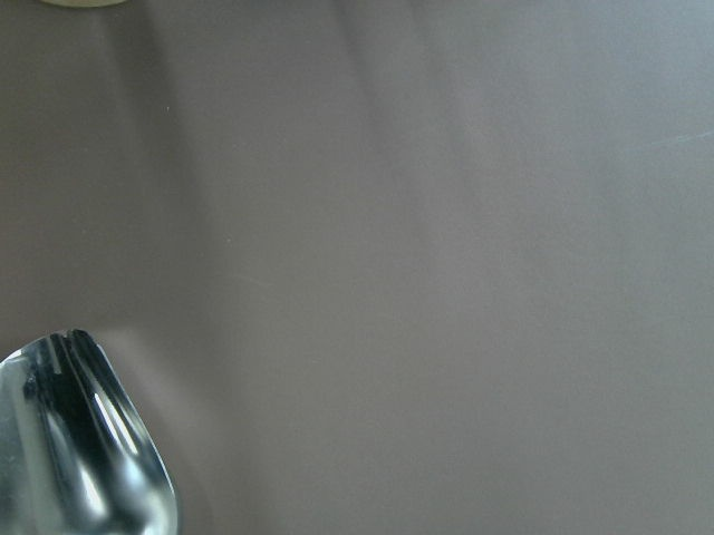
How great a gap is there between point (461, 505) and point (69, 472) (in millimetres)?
220

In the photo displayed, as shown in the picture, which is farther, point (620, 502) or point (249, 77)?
point (620, 502)

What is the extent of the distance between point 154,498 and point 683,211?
0.340 metres

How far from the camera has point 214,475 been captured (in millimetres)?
301

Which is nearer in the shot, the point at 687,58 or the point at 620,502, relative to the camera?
the point at 687,58

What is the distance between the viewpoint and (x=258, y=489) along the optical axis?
0.304 metres

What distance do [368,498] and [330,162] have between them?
20.0 centimetres

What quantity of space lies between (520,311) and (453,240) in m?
0.058

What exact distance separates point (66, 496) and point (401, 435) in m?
0.183

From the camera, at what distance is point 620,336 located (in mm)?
309

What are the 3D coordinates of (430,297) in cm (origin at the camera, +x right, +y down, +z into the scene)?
(4.2, 1.8, 30.0)

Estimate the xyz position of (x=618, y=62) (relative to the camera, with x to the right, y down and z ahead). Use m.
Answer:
(0.149, -0.116, 0.295)

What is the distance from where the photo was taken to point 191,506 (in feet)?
0.990

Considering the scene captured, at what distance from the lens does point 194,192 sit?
0.944 feet

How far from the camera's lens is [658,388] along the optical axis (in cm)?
31.3

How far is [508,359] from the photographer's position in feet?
1.003

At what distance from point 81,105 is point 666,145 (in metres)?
0.331

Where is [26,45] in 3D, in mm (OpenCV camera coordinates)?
(-179, -119, 276)

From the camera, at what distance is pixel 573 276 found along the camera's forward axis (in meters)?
0.304

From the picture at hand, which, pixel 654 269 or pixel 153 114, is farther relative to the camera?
pixel 654 269

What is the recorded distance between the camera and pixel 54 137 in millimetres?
281
